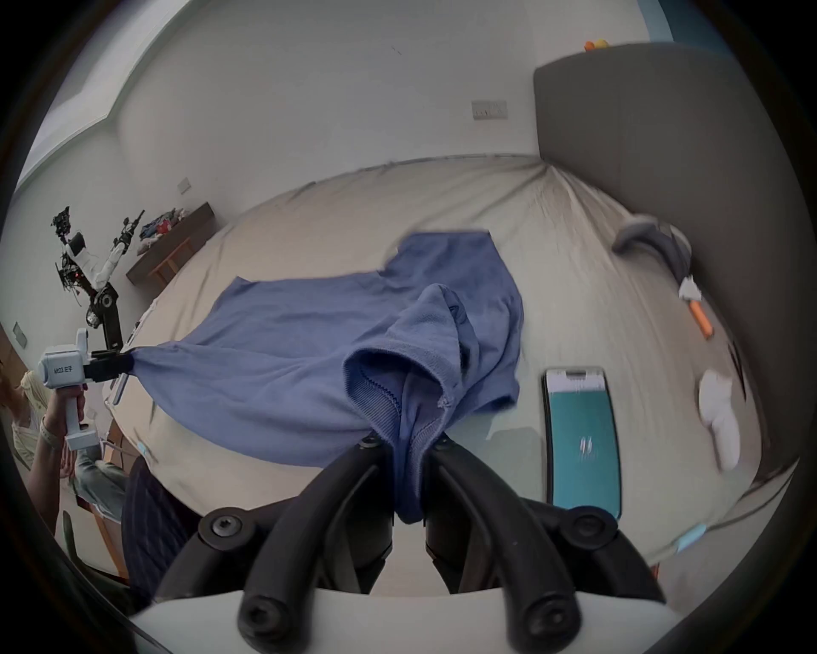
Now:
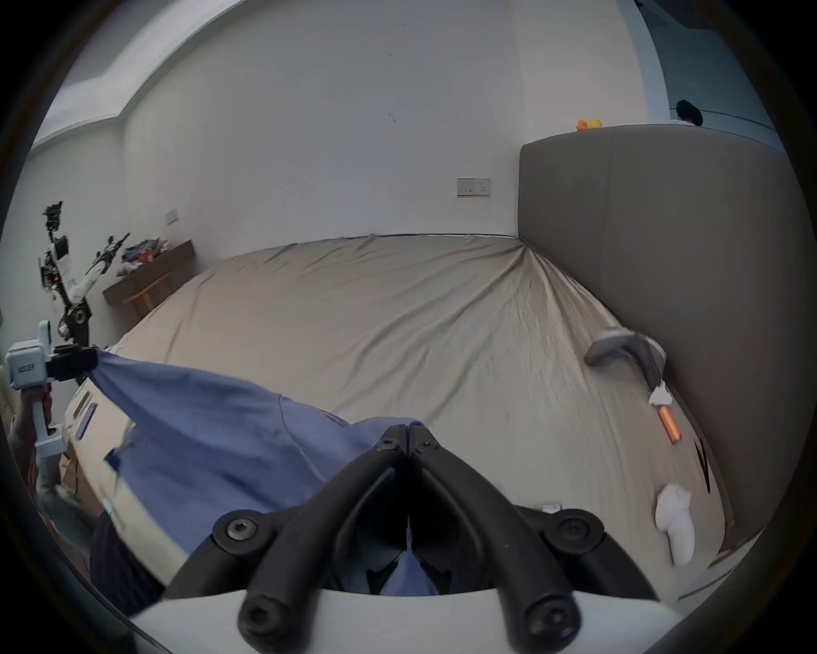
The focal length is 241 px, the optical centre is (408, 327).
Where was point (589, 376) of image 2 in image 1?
[617, 261]
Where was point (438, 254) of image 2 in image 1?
[458, 171]
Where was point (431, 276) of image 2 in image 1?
[453, 186]
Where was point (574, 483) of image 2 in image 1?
[613, 351]
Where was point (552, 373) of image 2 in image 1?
[579, 256]
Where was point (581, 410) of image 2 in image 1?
[612, 288]
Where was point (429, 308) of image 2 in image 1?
[453, 209]
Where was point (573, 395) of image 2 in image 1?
[603, 275]
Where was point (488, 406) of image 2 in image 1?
[519, 279]
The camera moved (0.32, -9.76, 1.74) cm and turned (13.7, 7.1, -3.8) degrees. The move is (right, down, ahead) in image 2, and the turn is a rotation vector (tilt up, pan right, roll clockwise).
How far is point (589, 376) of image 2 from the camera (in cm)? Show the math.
In image 1: (617, 261)
Lens distortion: too large to triangulate
Depth ≈ 35.1 cm
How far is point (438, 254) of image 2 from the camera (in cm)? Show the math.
In image 1: (458, 171)
Lens distortion: too large to triangulate
Depth ≈ 91.0 cm
